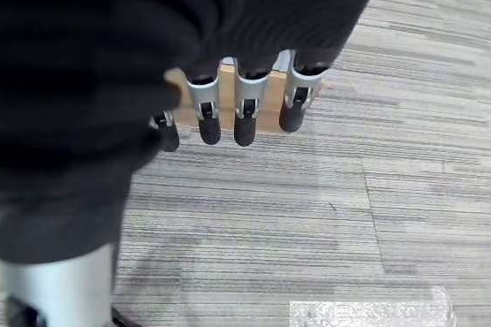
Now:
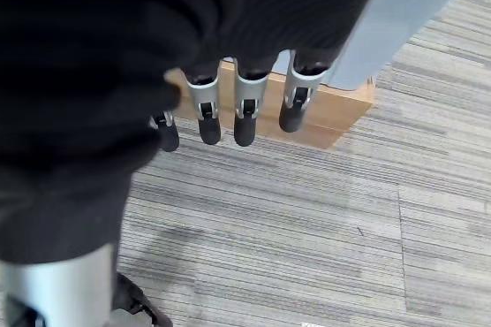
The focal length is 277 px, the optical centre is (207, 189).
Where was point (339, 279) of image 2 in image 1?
[318, 255]
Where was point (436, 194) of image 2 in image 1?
[397, 162]
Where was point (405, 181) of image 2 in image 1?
[367, 153]
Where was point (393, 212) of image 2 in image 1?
[360, 184]
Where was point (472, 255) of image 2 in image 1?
[438, 213]
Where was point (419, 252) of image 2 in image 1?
[388, 217]
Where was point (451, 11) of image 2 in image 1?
out of view
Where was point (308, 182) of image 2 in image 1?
[277, 167]
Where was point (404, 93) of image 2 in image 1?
[355, 71]
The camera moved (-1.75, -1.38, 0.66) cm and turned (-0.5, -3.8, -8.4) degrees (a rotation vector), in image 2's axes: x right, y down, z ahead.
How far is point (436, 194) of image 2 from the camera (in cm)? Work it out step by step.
Match in image 1: (397, 162)
Lens distortion: small
Without the rotation = (397, 162) rotated by (0.5, 3.8, 8.4) degrees = (428, 189)
Shift in x = 428 - 436 = -8 px, too small to triangulate
Estimated depth ≈ 68.6 cm
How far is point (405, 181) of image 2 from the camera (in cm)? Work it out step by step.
Match in image 1: (367, 153)
Lens distortion: small
Without the rotation = (367, 153) rotated by (0.5, 3.8, 8.4) degrees = (397, 175)
Shift in x = 397 - 405 = -8 px, too small to triangulate
Estimated depth ≈ 69.2 cm
